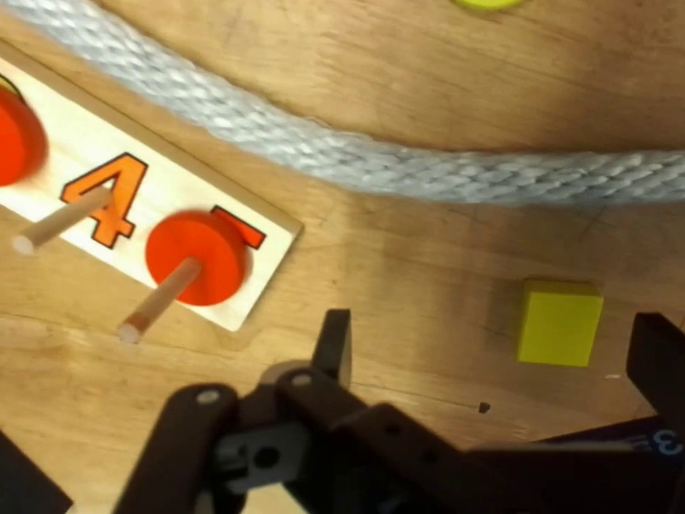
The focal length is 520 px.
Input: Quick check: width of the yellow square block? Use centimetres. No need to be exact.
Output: About 3 cm, judging by the image.
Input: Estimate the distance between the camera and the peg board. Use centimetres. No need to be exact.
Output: 19 cm.
